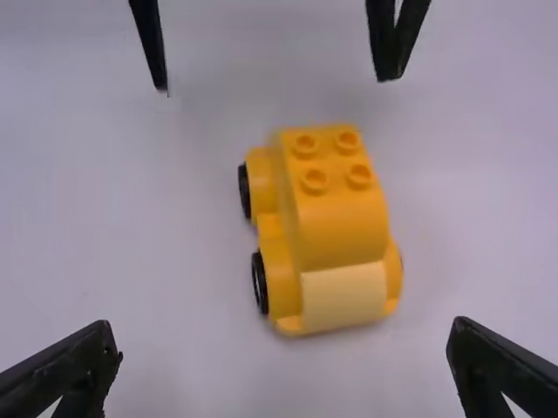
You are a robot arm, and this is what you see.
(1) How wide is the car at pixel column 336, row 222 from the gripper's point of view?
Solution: About 2.1 inches.
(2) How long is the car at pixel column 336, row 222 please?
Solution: About 3.3 inches.
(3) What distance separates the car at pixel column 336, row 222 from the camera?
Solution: About 4.8 inches.
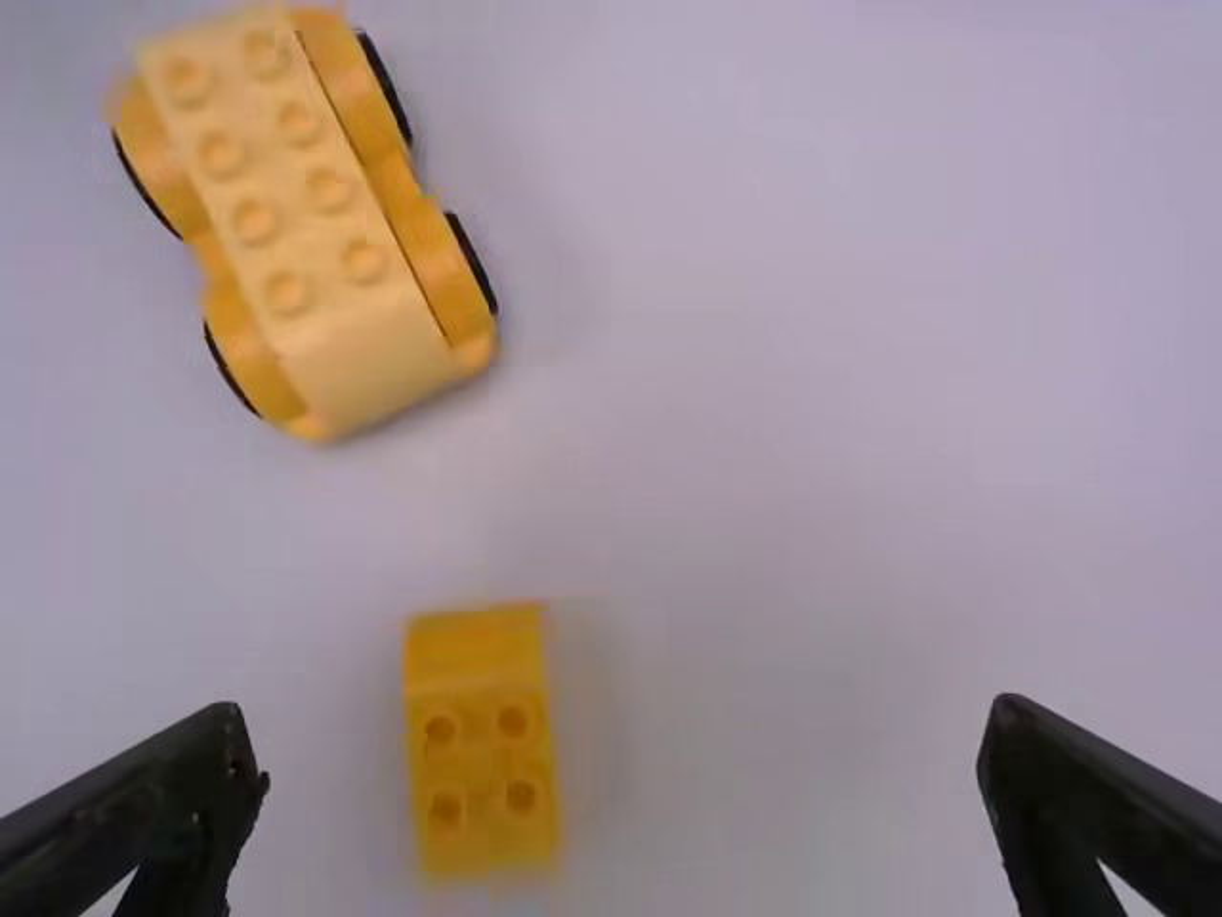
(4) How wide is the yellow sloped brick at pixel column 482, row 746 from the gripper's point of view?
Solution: About 1.2 inches.
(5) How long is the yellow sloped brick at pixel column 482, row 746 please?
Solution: About 2.2 inches.
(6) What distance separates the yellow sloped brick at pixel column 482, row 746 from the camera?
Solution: About 6.3 inches.
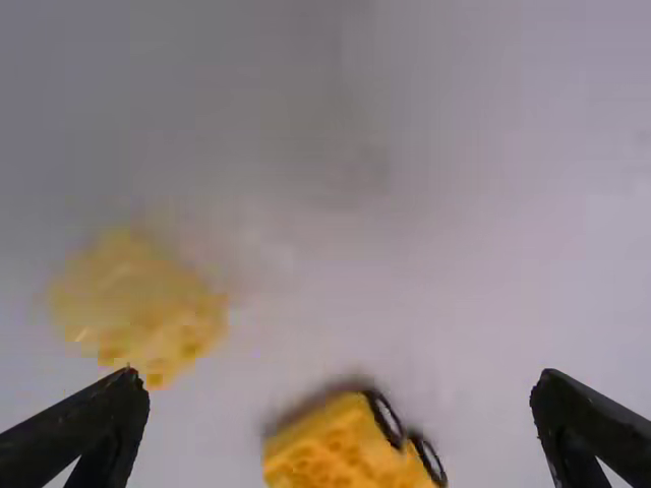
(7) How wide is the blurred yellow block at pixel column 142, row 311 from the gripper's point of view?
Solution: About 2.0 inches.
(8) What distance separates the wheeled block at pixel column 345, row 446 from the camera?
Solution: About 6.5 inches.
